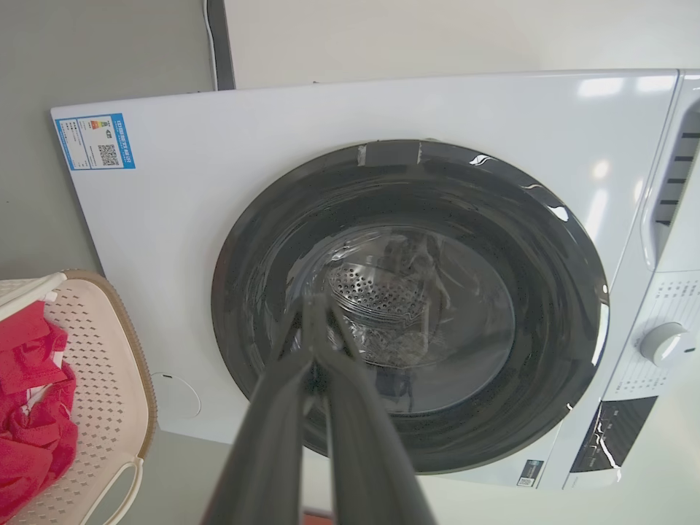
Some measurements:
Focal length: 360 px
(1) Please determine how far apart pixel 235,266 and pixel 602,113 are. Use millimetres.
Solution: 424 millimetres
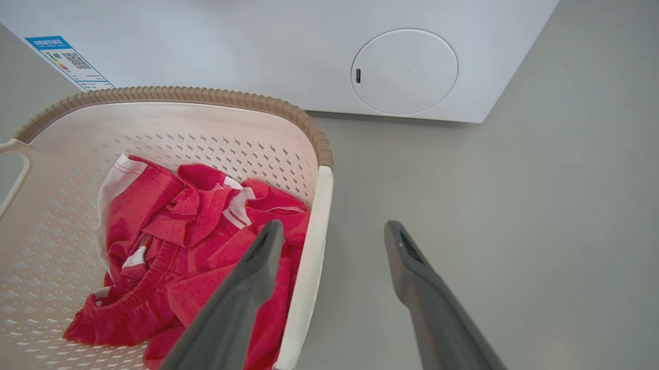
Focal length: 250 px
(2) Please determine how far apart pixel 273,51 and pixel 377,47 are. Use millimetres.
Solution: 95 millimetres
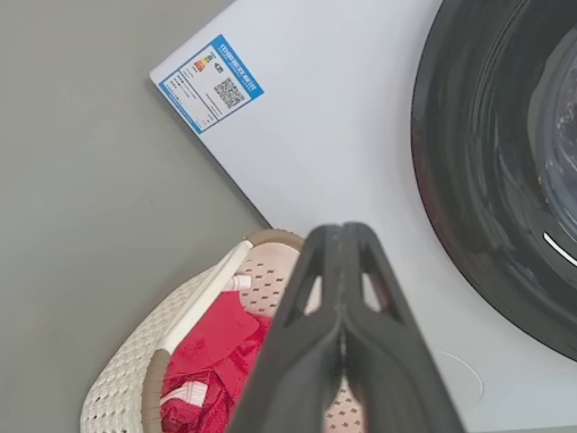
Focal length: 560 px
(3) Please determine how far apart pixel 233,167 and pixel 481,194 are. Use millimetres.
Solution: 256 millimetres
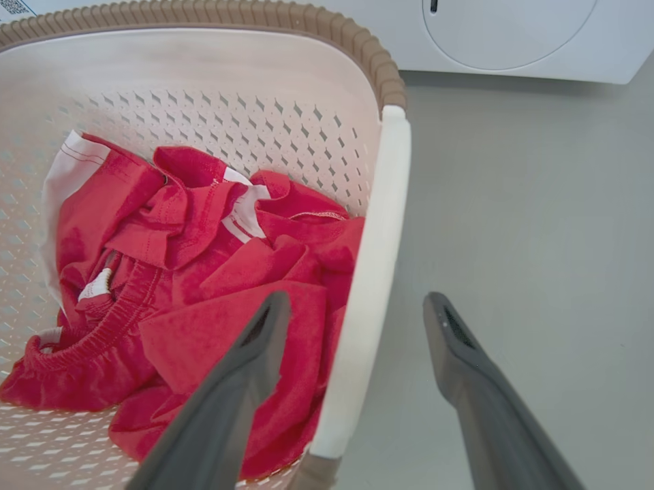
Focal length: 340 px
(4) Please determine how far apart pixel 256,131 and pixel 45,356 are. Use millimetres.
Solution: 170 millimetres
